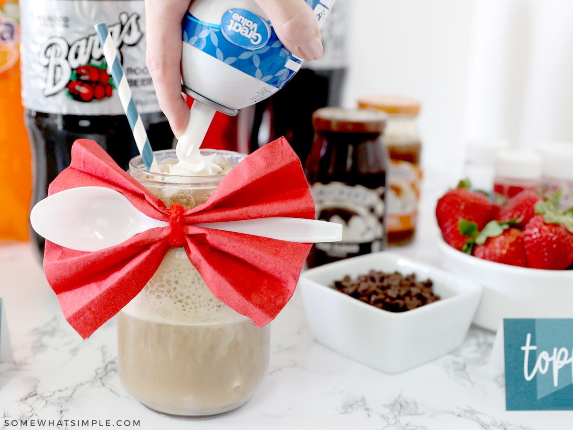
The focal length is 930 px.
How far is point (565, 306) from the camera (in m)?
0.554
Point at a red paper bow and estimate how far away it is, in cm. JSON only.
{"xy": [206, 247], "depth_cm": 43.6}
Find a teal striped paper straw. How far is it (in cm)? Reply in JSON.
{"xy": [125, 96], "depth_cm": 45.2}
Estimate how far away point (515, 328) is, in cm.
49.7
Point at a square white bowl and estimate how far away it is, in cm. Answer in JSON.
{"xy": [383, 325], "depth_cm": 51.3}
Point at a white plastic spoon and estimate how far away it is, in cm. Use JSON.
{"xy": [126, 221], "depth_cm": 44.3}
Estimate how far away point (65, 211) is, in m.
0.436
